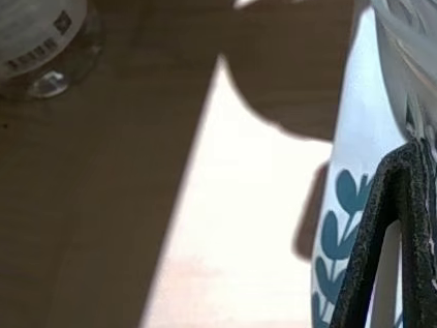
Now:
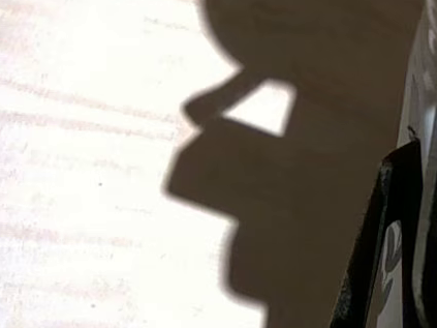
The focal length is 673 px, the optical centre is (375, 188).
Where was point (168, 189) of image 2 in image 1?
hidden
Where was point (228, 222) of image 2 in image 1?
hidden
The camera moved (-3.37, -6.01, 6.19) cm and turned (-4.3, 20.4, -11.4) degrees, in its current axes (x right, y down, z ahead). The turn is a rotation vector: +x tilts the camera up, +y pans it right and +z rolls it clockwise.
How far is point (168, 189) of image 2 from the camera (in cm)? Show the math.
In image 1: hidden, so can't triangulate
Estimated depth ≈ 22.1 cm
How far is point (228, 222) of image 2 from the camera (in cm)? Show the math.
In image 1: hidden, so can't triangulate
Estimated depth ≈ 22.2 cm
